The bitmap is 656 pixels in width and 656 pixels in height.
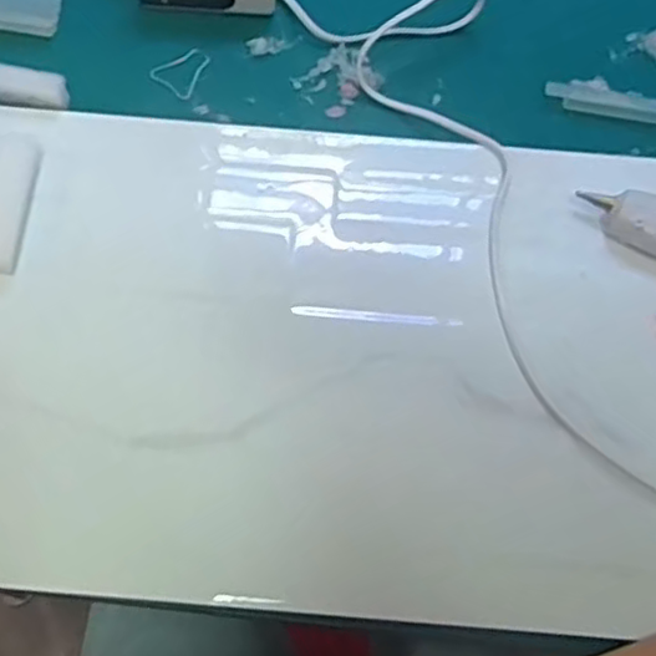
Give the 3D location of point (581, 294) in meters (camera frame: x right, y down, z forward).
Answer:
(0.153, -0.020, 0.490)

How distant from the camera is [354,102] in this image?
0.539 meters

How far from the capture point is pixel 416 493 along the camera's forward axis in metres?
0.448

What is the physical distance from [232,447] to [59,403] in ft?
0.329

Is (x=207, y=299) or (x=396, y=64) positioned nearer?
(x=207, y=299)

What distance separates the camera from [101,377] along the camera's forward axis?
436mm

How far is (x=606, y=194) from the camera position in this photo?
0.502 meters

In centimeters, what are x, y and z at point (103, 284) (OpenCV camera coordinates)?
(-13.3, -2.6, 45.6)

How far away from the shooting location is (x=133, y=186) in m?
0.480

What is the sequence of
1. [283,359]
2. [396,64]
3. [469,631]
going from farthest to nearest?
[396,64] > [283,359] > [469,631]

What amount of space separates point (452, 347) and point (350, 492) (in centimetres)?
10.2

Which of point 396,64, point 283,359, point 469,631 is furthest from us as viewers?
point 396,64

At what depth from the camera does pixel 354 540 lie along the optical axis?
0.440m

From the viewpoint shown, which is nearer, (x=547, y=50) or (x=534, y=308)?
(x=534, y=308)

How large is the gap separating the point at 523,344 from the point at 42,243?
29.1cm

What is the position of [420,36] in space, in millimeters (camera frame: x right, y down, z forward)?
(64, -205, 561)

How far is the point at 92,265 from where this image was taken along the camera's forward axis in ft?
1.504

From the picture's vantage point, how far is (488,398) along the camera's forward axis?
17.82 inches

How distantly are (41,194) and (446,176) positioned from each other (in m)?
0.252

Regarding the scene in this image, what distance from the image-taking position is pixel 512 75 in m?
0.559

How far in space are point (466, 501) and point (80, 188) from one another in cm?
29.5

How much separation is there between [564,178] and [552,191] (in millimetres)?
13

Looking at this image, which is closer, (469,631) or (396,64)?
(469,631)
